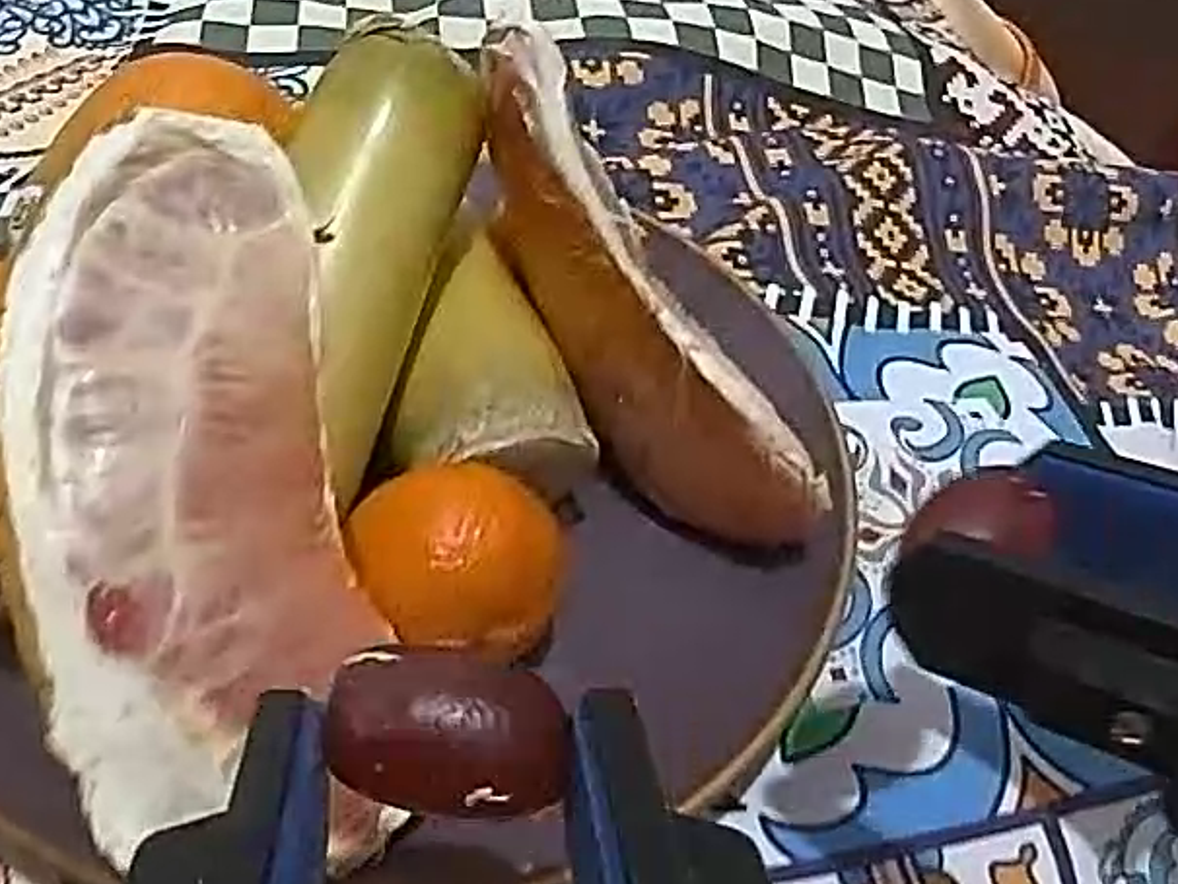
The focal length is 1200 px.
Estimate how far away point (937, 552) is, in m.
0.137
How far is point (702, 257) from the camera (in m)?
0.265
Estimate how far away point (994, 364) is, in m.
0.278
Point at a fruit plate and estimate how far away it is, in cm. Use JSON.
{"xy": [708, 655], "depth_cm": 19.8}
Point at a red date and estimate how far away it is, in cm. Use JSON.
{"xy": [446, 725], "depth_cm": 11.6}
